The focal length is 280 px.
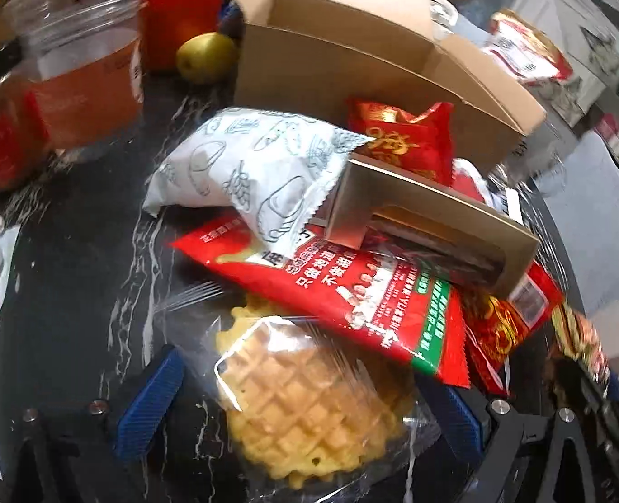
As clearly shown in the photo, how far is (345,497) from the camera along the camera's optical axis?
0.09 m

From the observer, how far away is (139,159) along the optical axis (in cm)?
15.4

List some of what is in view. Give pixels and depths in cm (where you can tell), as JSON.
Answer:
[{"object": "yellow-green apple", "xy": [205, 56], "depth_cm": 17.8}, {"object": "small tan box", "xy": [429, 227], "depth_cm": 10.5}, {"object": "black marble table", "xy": [72, 304], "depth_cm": 10.0}, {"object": "white packet", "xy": [252, 173], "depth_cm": 10.9}, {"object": "open cardboard box", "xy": [343, 69], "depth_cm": 13.9}, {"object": "clear-wrapped waffle", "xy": [311, 413]}]

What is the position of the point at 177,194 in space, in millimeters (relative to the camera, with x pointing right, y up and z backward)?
(-65, 29, -125)

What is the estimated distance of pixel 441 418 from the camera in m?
0.08

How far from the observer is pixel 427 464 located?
0.11 m

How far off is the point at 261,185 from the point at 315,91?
91mm

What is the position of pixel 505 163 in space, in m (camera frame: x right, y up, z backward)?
(0.227, 0.105, -0.251)

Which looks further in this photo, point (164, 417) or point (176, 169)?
point (176, 169)

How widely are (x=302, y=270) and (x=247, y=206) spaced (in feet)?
0.11

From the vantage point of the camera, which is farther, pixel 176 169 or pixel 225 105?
pixel 225 105

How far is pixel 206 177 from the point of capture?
0.11 m

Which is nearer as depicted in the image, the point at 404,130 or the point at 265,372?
the point at 265,372

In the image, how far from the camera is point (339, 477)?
97 mm

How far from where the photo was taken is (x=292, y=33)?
120 mm

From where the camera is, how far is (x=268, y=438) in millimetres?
80

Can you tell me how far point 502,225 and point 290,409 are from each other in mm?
110

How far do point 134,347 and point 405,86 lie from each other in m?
0.21
